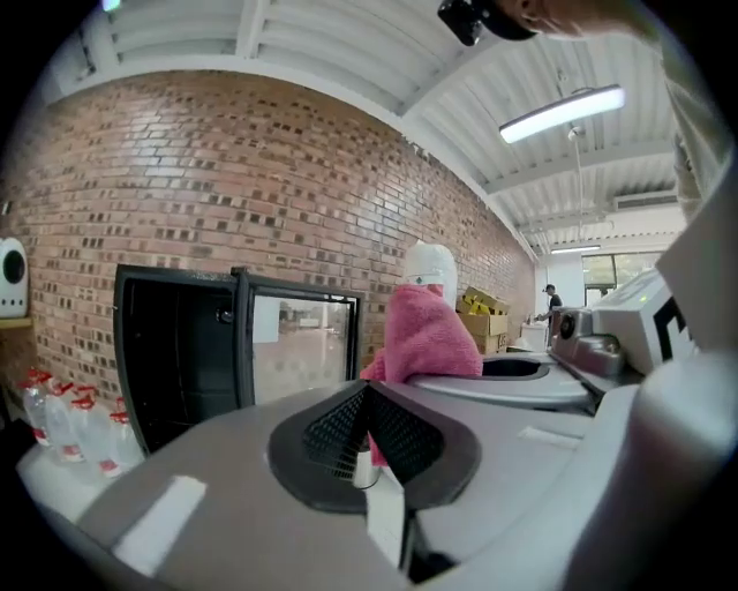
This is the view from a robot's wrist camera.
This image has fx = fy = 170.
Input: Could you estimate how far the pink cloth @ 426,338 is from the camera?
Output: About 4.4 inches
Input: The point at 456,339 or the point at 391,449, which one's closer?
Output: The point at 391,449
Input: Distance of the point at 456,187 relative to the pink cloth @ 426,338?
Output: About 87.8 inches
